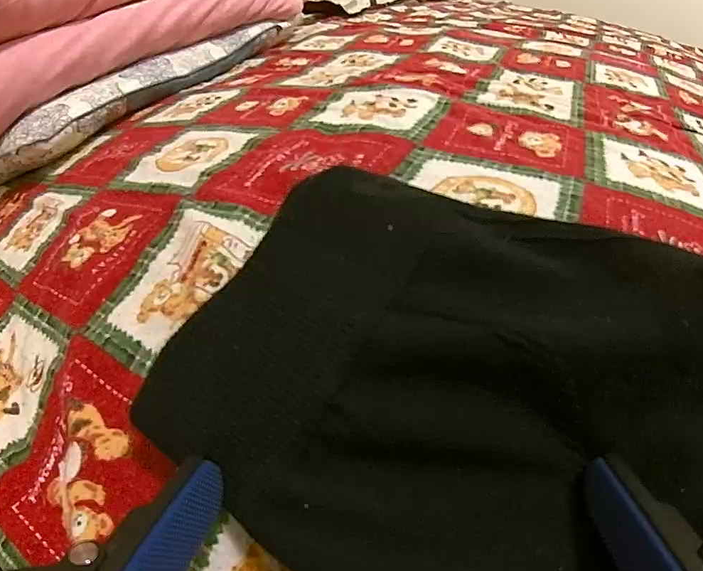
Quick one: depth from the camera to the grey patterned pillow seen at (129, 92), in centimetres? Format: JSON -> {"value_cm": 38.0}
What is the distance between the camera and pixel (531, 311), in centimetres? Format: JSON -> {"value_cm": 11.2}
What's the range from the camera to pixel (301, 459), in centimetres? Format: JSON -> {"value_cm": 10.7}
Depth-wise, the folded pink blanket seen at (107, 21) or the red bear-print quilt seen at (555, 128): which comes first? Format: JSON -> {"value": "red bear-print quilt"}
